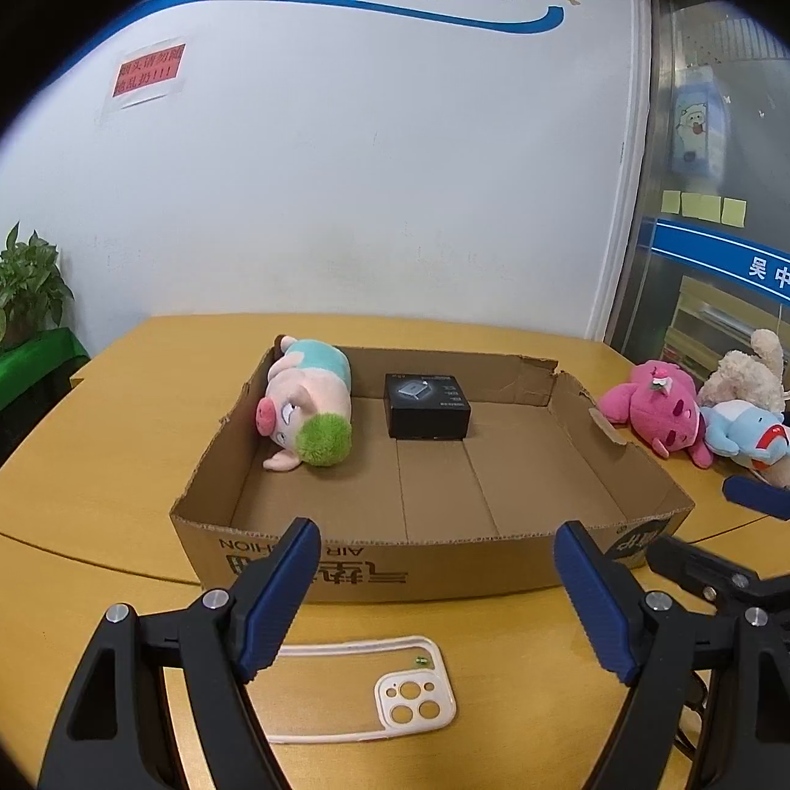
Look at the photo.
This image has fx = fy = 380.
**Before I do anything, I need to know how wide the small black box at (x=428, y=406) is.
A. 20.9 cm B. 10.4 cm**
B

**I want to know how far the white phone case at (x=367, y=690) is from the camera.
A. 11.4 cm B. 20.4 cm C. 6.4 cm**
B

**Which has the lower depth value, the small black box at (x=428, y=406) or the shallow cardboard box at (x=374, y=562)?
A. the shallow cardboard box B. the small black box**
A

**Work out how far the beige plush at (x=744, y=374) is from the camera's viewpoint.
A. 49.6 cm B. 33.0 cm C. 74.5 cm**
A

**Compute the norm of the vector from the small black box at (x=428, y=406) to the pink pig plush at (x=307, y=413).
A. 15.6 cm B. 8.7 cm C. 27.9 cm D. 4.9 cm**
A

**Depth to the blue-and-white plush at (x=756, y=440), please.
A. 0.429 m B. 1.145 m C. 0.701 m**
A

